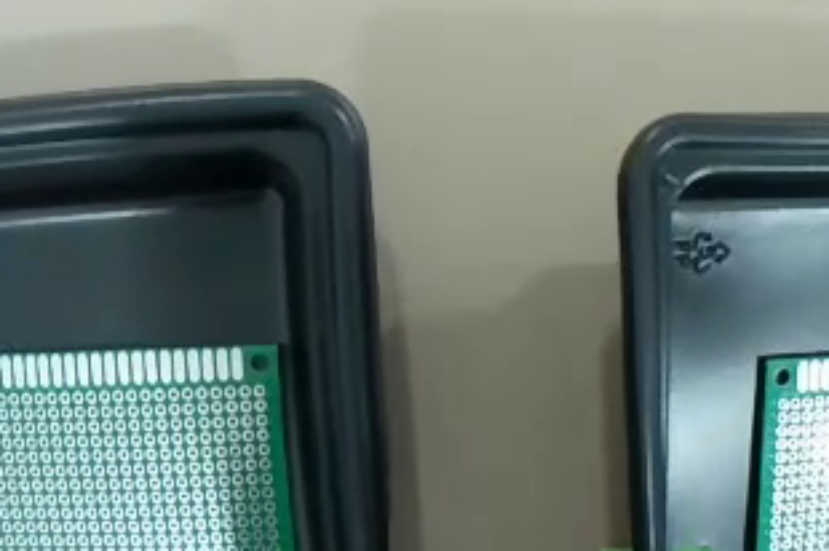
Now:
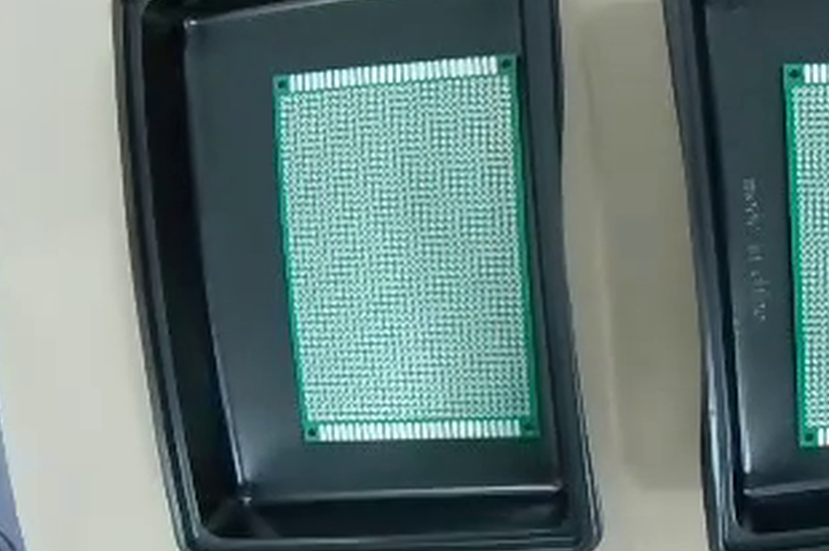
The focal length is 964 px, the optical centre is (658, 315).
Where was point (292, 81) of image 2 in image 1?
out of view
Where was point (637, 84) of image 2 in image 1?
[509, 399]
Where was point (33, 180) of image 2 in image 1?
out of view
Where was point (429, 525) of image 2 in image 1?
out of view
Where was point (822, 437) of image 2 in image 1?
out of view
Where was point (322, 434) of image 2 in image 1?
out of view
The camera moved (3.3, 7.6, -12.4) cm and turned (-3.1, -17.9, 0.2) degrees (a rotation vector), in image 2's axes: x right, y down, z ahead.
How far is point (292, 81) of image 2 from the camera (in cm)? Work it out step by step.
In image 1: out of view, so can't triangulate
Depth ≈ 28.6 cm
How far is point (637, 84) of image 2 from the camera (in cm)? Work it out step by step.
In image 1: (509, 399)
Lens distortion: small
With the camera's turn undone = (509, 399) rotated by (3.1, 17.9, -0.2) degrees = (813, 346)
Parallax in y = 346 − 84 = 262 px
Pixels from centre = 346 − 315 = 31 px
Depth = (focal length × move down − pixels from centre × move ahead) ÷ parallax = (964 × 7.6 − 31 × (-12.4)) ÷ 262 = (7326.4 − (-384.4)) ÷ 262 = 7710.8 ÷ 262 = 29.4 cm
